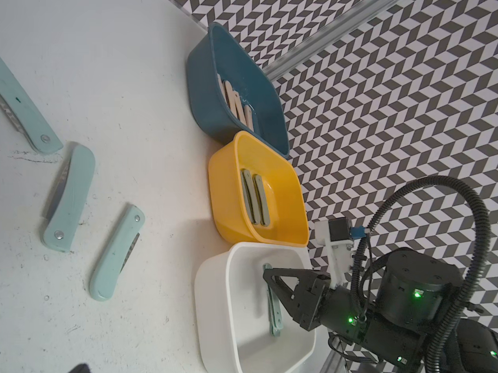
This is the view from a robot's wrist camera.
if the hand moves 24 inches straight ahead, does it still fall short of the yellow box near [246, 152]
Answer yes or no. no
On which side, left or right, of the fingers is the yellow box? right
